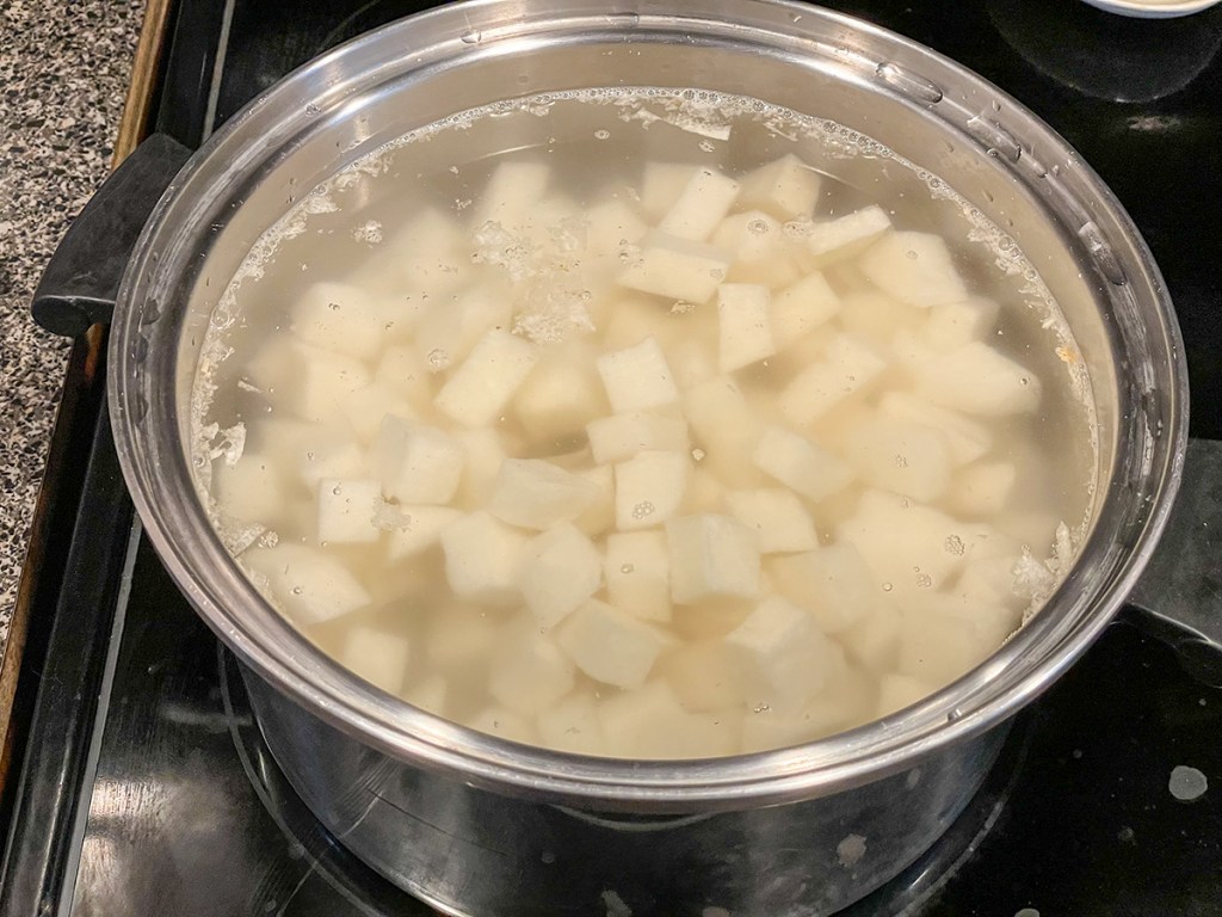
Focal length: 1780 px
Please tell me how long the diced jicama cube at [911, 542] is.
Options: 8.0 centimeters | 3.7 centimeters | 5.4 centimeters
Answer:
3.7 centimeters
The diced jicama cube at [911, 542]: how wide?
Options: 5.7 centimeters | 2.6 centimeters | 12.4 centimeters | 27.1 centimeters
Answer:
2.6 centimeters
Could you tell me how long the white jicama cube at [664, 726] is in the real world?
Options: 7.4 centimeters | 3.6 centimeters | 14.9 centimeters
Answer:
3.6 centimeters
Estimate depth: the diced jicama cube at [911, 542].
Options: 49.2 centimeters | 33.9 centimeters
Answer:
49.2 centimeters
